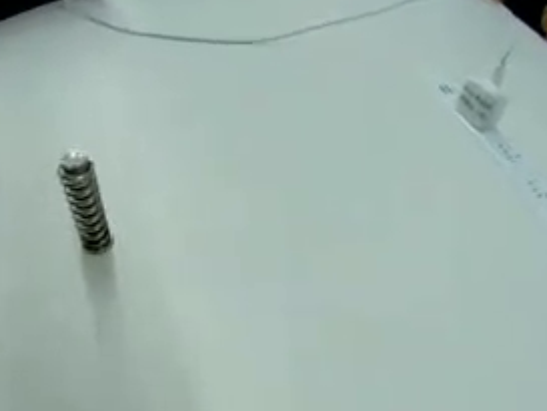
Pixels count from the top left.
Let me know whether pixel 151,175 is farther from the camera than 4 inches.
Yes
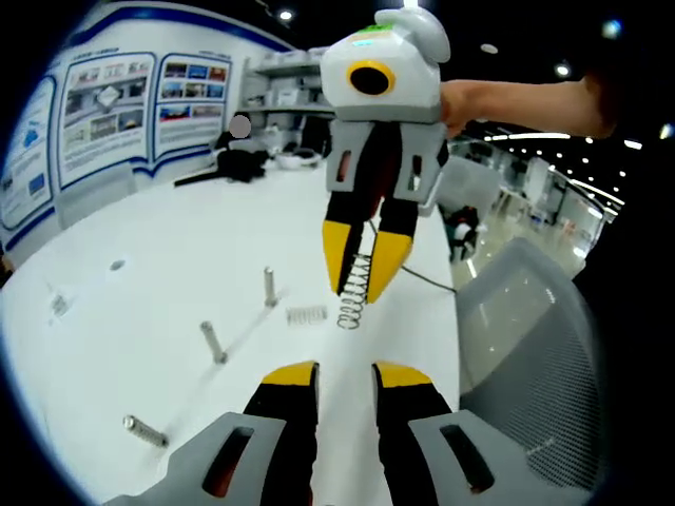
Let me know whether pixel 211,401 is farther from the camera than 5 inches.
Yes
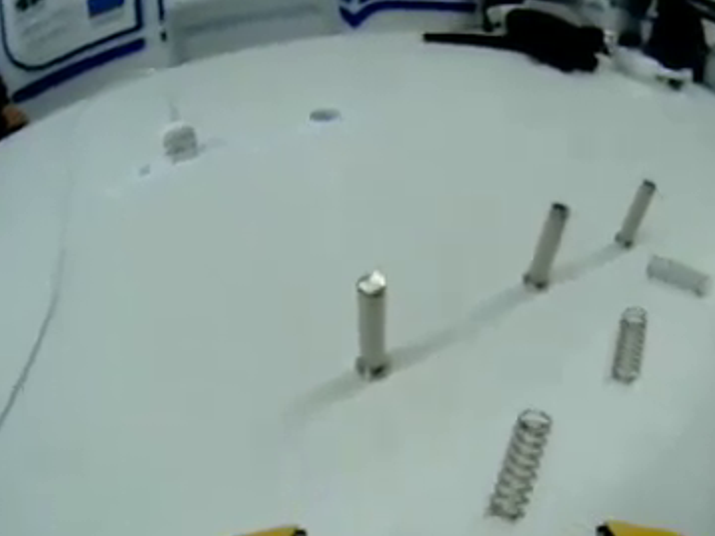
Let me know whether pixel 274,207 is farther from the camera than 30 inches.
No
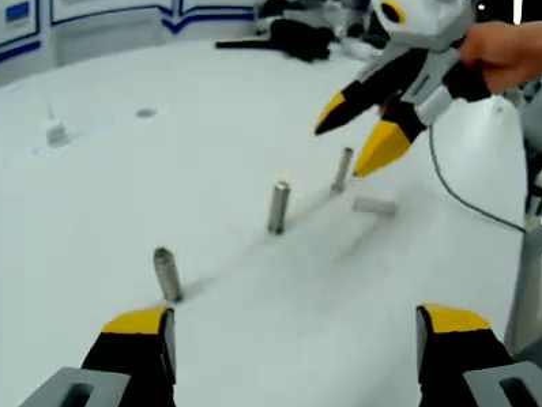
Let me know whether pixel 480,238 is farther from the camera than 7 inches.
Yes
